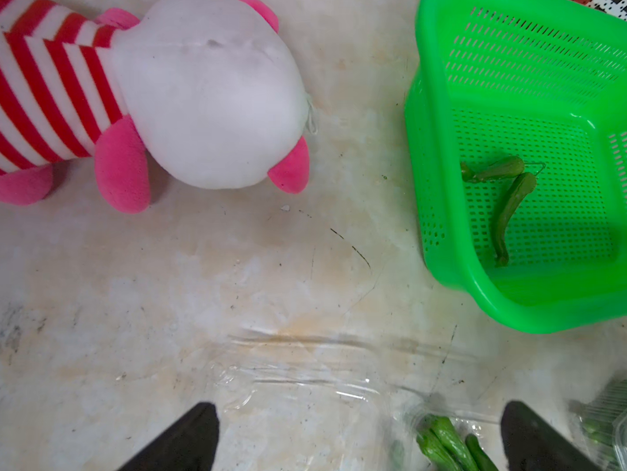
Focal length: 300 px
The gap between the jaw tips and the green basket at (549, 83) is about 0.41 metres.
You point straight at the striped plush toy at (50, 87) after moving 0.15 metres left and 0.09 metres up.
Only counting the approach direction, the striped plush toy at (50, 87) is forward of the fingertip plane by 0.10 metres.
